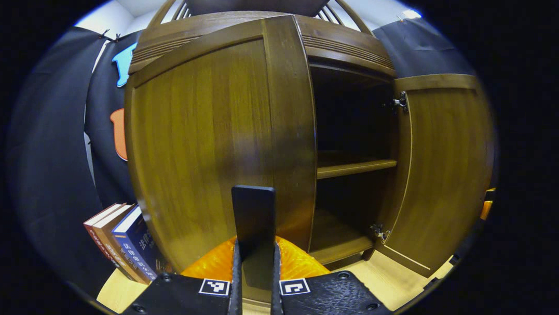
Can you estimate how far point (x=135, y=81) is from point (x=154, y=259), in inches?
They're about 17.1 in apart.
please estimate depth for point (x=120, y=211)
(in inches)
Roughly 10.2 in from the viewpoint.
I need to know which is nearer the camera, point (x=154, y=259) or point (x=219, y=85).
I'd say point (x=219, y=85).
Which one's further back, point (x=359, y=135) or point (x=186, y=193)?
I think point (x=359, y=135).
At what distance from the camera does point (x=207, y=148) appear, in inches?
Roughly 6.1 in.
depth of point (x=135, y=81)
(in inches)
Depth: 5.8 in.
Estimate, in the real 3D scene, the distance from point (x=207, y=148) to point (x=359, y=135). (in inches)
About 16.5 in, straight-line.
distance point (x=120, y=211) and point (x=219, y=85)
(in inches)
17.4 in
